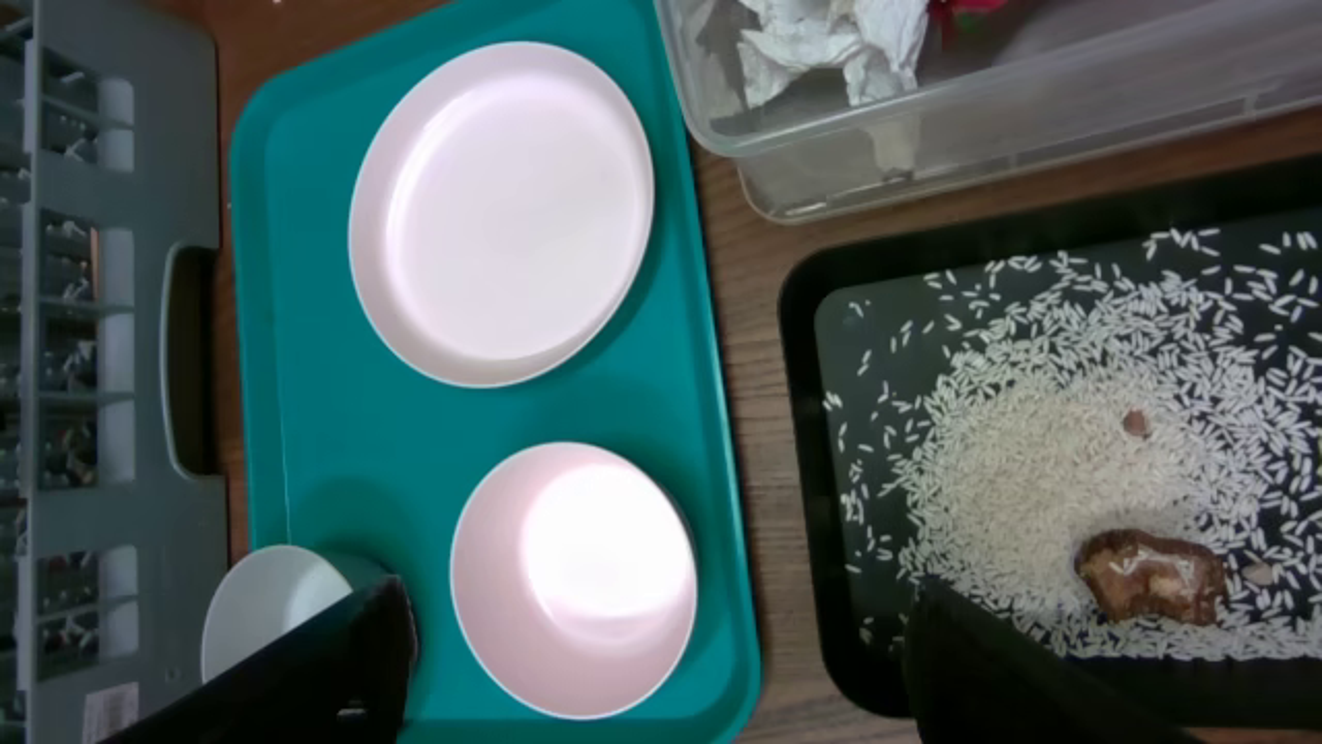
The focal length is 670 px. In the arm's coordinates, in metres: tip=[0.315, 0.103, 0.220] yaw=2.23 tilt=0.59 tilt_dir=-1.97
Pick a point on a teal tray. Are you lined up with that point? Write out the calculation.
Teal tray: at (374, 441)
Going straight down, the gripper lands at: (811, 483)
Gap right in the picture ≈ -0.253 m
Gap up in the picture ≈ 0.015 m
Picture right, in the arm's axes = (cos(yaw), sin(yaw)) = (cos(2.23), sin(2.23)) = (-0.612, 0.790)
Picture up, in the arm's axes = (-sin(yaw), cos(yaw)) = (-0.790, -0.612)
Move = gap right × picture right + gap up × picture up = -0.253 × (-0.612, 0.790) + 0.015 × (-0.790, -0.612) = (0.143, -0.209) m
Goal = tip + move = (0.315, 0.103) + (0.143, -0.209) = (0.458, -0.106) m
Distance to move = √(0.143² + (-0.209)²) = 0.253 m
Lined up (within 0.02 m)? 0.253 ≥ 0.02, so no
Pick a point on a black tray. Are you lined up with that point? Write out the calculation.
Black tray: at (1205, 693)
Going straight down, the gripper lands at: (811, 483)
Gap right in the picture ≈ 0.145 m
Gap up in the picture ≈ -0.074 m
Picture right, in the arm's axes = (cos(yaw), sin(yaw)) = (cos(2.23), sin(2.23)) = (-0.612, 0.790)
Picture up, in the arm's axes = (-sin(yaw), cos(yaw)) = (-0.790, -0.612)
Move = gap right × picture right + gap up × picture up = 0.145 × (-0.612, 0.790) + (-0.074) × (-0.790, -0.612) = (-0.030, 0.160) m
Goal = tip + move = (0.315, 0.103) + (-0.030, 0.160) = (0.285, 0.263) m
Distance to move = √((-0.030)² + 0.160²) = 0.163 m
Lined up (within 0.02 m)? 0.163 ≥ 0.02, so no
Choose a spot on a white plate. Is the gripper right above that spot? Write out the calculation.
White plate: at (502, 189)
Going straight down, the gripper lands at: (811, 483)
Gap right in the picture ≈ -0.166 m
Gap up in the picture ≈ 0.156 m
Picture right, in the arm's axes = (cos(yaw), sin(yaw)) = (cos(2.23), sin(2.23)) = (-0.612, 0.790)
Picture up, in the arm's axes = (-sin(yaw), cos(yaw)) = (-0.790, -0.612)
Move = gap right × picture right + gap up × picture up = -0.166 × (-0.612, 0.790) + 0.156 × (-0.790, -0.612) = (-0.022, -0.227) m
Goal = tip + move = (0.315, 0.103) + (-0.022, -0.227) = (0.293, -0.124) m
Distance to move = √((-0.022)² + (-0.227)²) = 0.228 m
Lined up (within 0.02 m)? 0.228 ≥ 0.02, so no
